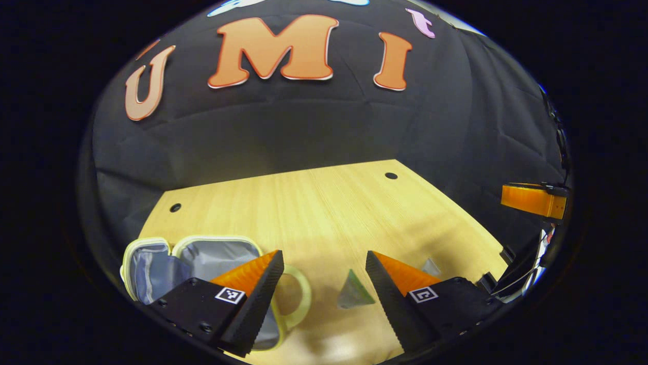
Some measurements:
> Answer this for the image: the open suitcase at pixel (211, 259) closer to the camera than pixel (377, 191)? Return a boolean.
True
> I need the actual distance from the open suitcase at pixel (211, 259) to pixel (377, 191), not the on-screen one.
Approximately 0.550 meters
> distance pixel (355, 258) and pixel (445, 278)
Approximately 0.245 meters
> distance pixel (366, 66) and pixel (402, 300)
Approximately 0.650 meters
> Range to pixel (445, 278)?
Approximately 0.249 meters
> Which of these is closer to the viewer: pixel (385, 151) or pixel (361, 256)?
Pixel (361, 256)
